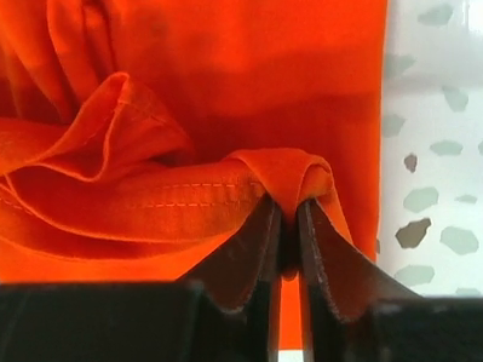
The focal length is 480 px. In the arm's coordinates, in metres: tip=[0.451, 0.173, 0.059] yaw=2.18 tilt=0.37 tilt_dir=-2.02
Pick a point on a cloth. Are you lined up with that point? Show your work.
Cloth: at (141, 29)
Spot straight below the gripper: (309, 142)
Error right in the image ≈ -0.061 m
Error up in the image ≈ 0.040 m
Image right, in the arm's axes = (cos(yaw), sin(yaw)) = (cos(2.18), sin(2.18)) = (-0.572, 0.820)
Image up, in the arm's axes = (-sin(yaw), cos(yaw)) = (-0.820, -0.572)
Move = error right × image right + error up × image up = -0.061 × (-0.572, 0.820) + 0.040 × (-0.820, -0.572) = (0.002, -0.073) m
Target = tip + move = (0.451, 0.173) + (0.002, -0.073) = (0.453, 0.100) m
Distance to move = √(0.002² + (-0.073)²) = 0.073 m
Lined up (within 0.02 m)? 0.073 ≥ 0.02, so no
